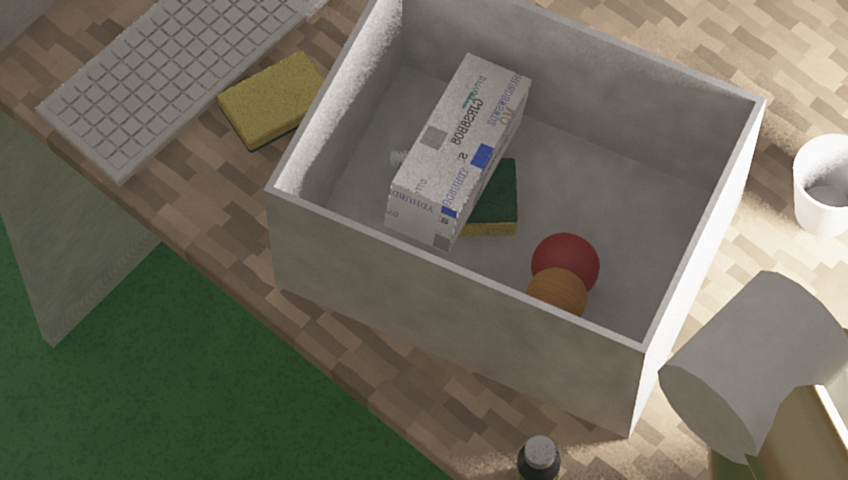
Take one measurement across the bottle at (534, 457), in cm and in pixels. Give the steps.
Actual span ~ 4.2 cm
Edge pixels: (517, 457), (560, 457)
Span in pixels = 560 - 517 = 43 px
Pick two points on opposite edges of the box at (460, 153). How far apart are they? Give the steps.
Actual span ~ 8.5 cm
Edge pixels: (421, 132), (492, 171)
Span in pixels = sqrt((492 - 421)**2 + (171 - 132)**2) = 81 px
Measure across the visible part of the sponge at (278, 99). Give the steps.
Actual span ~ 11.0 cm
Edge pixels: (231, 125), (321, 77)
Span in pixels = sqrt((321 - 231)**2 + (125 - 77)**2) = 102 px
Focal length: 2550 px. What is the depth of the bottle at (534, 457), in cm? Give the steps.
Depth = focal length * actual span / span in pixels = 2550 * 4.2 / 43 = 249.1 cm
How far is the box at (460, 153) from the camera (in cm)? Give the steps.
Depth = focal length * actual span / span in pixels = 2550 * 8.5 / 81 = 267.6 cm
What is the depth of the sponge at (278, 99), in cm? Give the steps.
Depth = focal length * actual span / span in pixels = 2550 * 11.0 / 102 = 275.0 cm
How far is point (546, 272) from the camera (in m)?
2.550
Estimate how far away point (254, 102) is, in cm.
271.6
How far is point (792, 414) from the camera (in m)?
2.008
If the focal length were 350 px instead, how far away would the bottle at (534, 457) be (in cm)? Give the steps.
Depth = focal length * actual span / span in pixels = 350 * 4.2 / 43 = 34.2 cm
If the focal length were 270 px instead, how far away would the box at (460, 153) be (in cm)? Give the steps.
Depth = focal length * actual span / span in pixels = 270 * 8.5 / 81 = 28.3 cm
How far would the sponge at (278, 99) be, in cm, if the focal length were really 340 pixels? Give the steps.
Depth = focal length * actual span / span in pixels = 340 * 11.0 / 102 = 36.7 cm
